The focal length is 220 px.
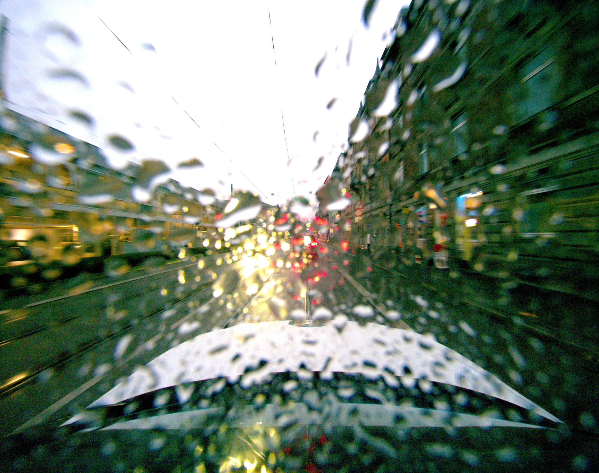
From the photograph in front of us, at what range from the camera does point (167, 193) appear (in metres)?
21.3

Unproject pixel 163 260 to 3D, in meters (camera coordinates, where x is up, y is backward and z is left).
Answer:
(-1.46, -13.22, 8.24)

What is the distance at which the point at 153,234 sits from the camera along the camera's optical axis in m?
19.6

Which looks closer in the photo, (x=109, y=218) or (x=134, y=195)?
(x=109, y=218)

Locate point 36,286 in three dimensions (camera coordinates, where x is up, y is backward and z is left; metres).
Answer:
(-1.53, -6.71, 7.99)

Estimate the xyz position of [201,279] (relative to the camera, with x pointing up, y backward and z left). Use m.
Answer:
(-1.55, -7.99, 3.64)

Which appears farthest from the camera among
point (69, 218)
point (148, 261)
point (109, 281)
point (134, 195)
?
point (134, 195)

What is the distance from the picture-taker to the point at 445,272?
9.33m

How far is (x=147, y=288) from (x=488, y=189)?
1179cm

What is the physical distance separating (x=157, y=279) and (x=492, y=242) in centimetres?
1201

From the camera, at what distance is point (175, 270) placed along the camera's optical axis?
32.6 ft

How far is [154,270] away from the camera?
10.2m

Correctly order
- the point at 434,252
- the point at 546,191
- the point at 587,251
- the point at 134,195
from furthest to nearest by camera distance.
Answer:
1. the point at 134,195
2. the point at 434,252
3. the point at 546,191
4. the point at 587,251

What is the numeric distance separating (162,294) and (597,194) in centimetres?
1093

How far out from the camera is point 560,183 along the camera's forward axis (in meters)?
5.88

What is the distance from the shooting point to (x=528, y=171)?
6.75 meters

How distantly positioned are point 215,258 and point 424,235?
13689 millimetres

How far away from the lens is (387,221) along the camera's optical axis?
59.9ft

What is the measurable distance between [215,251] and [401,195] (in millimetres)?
16389

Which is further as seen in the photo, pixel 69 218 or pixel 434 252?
pixel 69 218

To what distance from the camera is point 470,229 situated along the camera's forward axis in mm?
9675

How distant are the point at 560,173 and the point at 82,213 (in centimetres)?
2096
